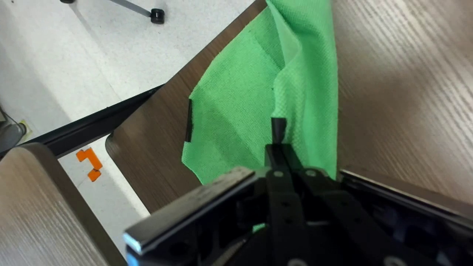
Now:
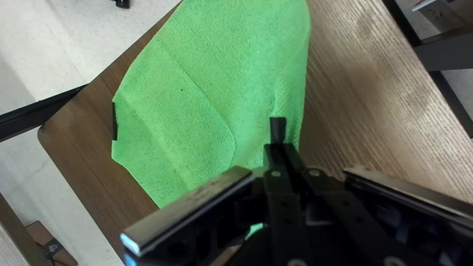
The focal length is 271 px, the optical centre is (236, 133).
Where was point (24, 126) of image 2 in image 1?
[92, 136]
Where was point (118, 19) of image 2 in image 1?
[153, 35]
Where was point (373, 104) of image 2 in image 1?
out of view
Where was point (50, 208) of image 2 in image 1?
hidden
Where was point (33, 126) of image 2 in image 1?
[101, 135]
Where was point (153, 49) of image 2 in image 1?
[241, 39]
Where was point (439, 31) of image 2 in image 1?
out of view
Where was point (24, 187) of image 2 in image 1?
hidden
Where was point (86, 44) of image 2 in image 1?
[121, 62]
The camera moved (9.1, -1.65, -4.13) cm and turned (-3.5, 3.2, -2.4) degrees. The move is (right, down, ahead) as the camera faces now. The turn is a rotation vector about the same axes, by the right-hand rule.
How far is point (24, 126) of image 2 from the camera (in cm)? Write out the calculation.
Same point in image 1: (92, 136)
Lens distortion: small
Without the rotation = (92, 136) rotated by (3.5, -3.2, 2.4) degrees = (72, 113)
Parallax in x = 72 − 24 = 48 px
Pixels from centre = 72 − 236 = -164 px
Depth = (focal length × move right − pixels from centre × move ahead) ÷ parallax = (271 × 9.1 − (-164) × (-4.13)) ÷ 48 = (2466.1 − 677.32) ÷ 48 = 1788.78 ÷ 48 = 37.3 cm
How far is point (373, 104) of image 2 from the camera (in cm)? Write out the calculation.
Same point in image 1: out of view, so can't triangulate
Depth ≈ 29.0 cm
